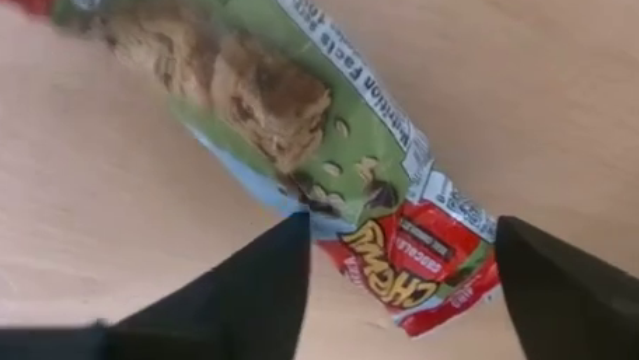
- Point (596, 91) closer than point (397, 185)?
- nope
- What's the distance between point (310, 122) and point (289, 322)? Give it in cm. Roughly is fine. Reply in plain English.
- The vector from point (310, 122) to point (289, 322) has a length of 4 cm.
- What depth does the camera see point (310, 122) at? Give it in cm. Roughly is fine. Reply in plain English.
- Point (310, 122) appears at a camera distance of 9 cm.
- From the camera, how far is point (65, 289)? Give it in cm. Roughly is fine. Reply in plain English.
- In camera coordinates, point (65, 289) has a depth of 12 cm.
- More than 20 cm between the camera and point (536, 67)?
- nope
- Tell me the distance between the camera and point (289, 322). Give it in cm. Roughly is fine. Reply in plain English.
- Point (289, 322) is at a depth of 9 cm.
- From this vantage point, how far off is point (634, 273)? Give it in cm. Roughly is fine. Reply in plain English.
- The camera's distance to point (634, 273) comes out to 15 cm.
